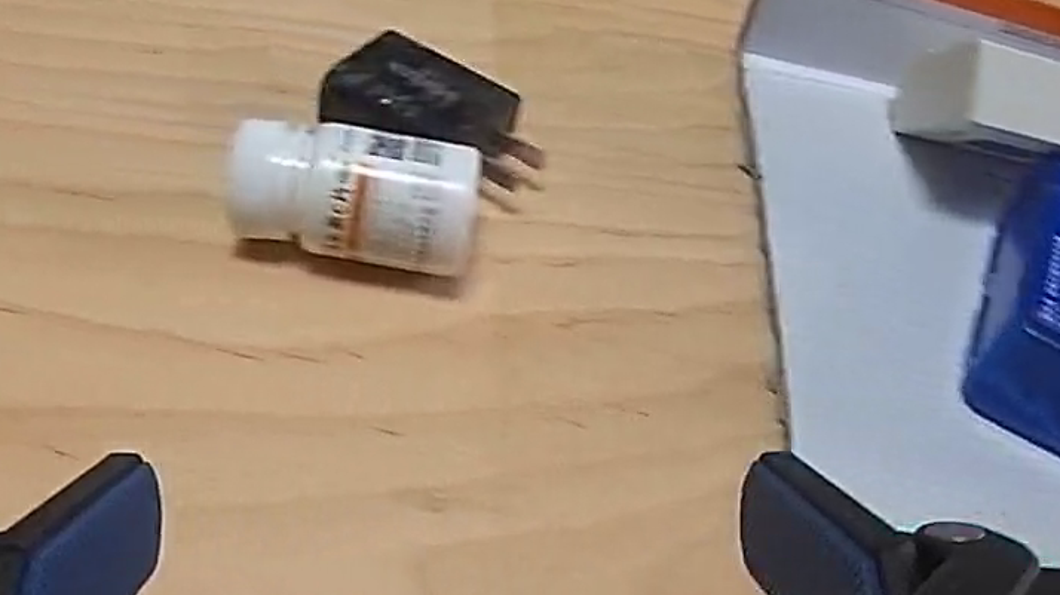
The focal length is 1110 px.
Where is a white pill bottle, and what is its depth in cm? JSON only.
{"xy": [348, 192], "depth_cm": 25.4}
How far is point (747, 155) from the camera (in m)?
0.332
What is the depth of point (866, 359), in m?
0.275
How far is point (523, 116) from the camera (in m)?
0.329
